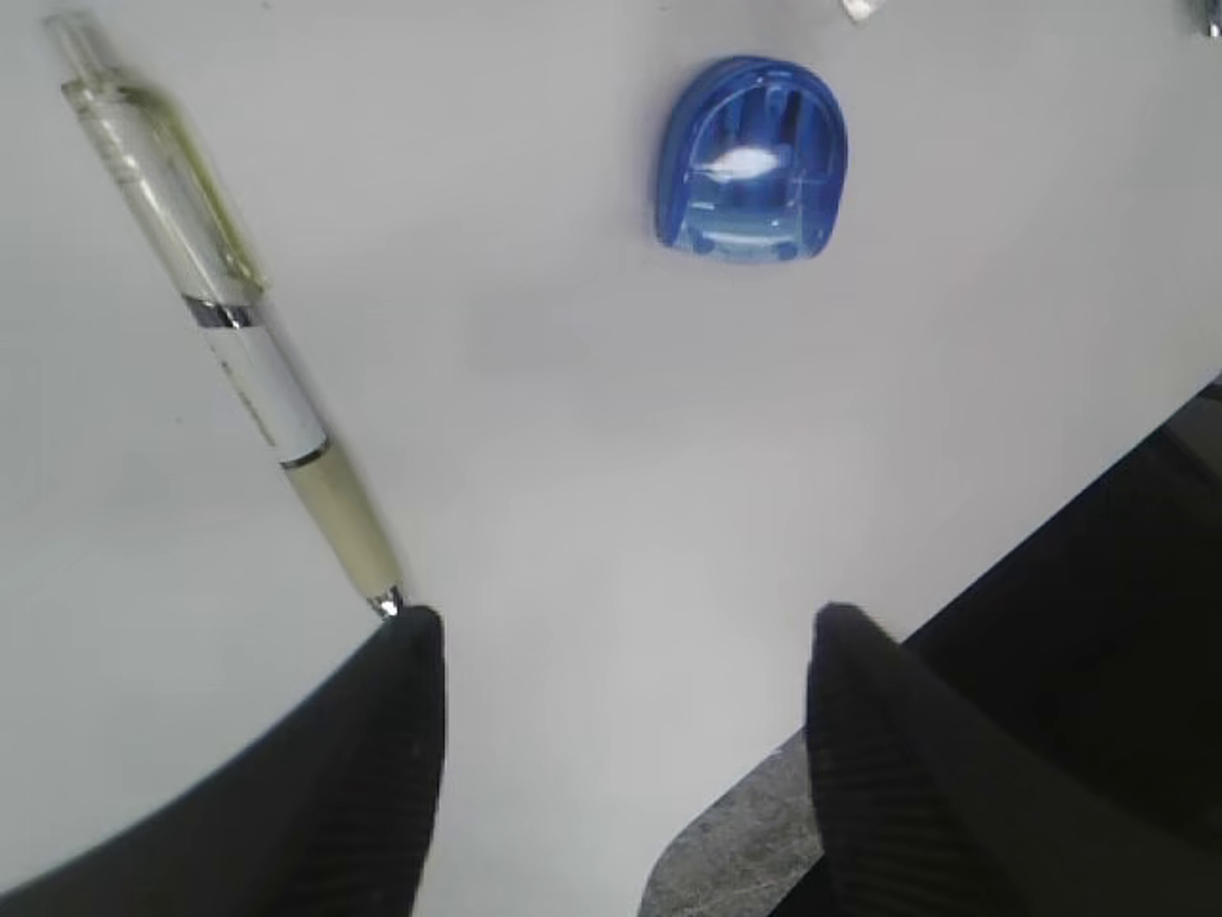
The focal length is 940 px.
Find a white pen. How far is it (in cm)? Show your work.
Pixel: (228, 337)
Edges: (199, 328), (265, 289)
Size in pixels = √((265 - 199)² + (328 - 289)²) = 77 px
True size ≈ 1.5 cm
Distance from the camera = focal length × true size / size in pixels = 940 × 1.5 / 77 = 18.3 cm
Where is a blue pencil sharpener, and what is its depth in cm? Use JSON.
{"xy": [749, 161], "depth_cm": 18.6}
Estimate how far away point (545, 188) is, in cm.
19.7
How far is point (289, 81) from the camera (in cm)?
18.3
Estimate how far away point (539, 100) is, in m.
0.190
